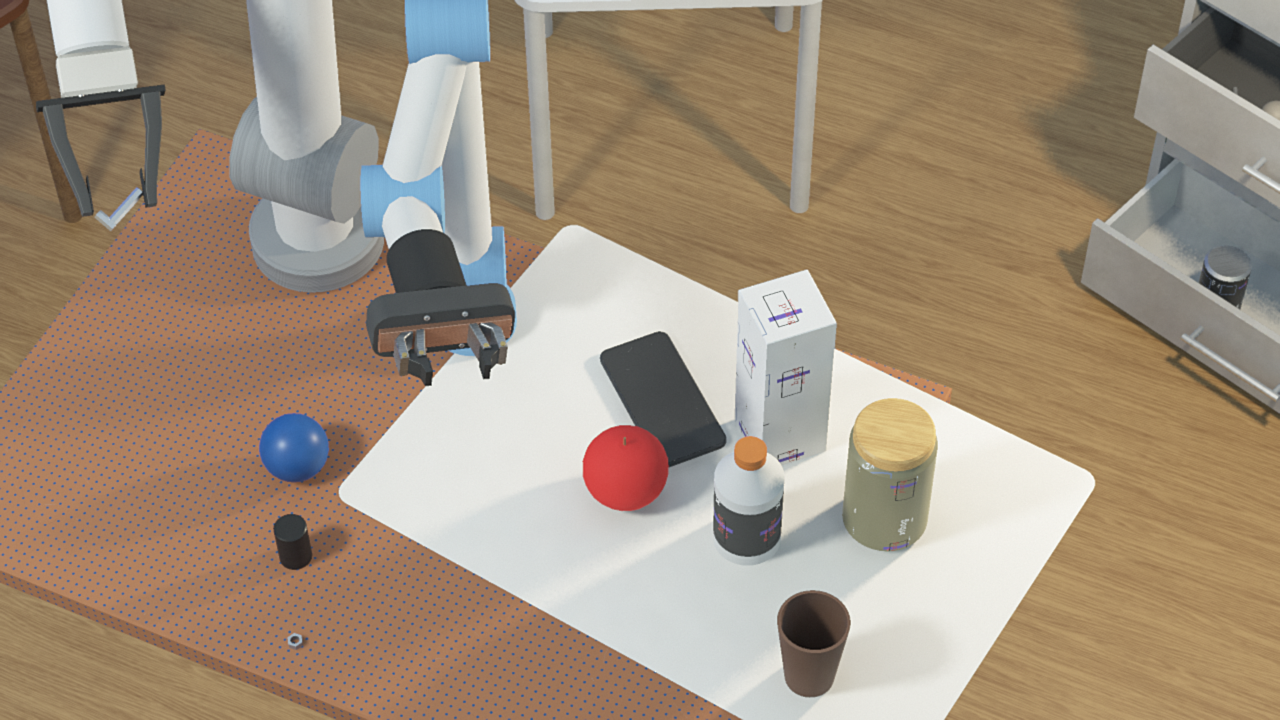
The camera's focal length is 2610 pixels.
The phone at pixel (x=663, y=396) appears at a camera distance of 2.59 m.
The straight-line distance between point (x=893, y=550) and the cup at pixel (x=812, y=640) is 0.14 m.
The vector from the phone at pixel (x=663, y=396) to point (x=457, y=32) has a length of 0.46 m.
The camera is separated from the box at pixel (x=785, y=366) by 2.42 m.
